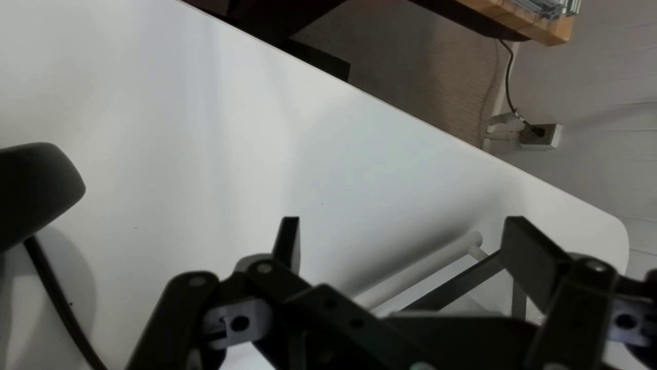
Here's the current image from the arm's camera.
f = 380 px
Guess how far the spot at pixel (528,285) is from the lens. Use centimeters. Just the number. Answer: 13.9
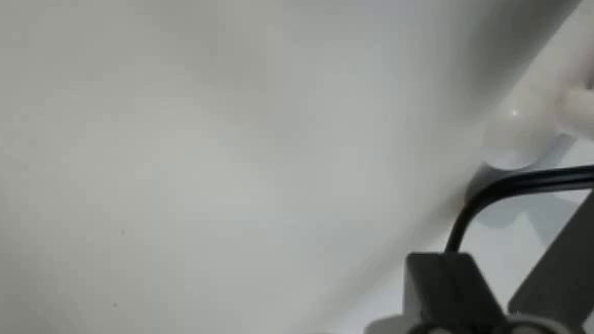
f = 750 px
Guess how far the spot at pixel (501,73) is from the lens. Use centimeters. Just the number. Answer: 23.0
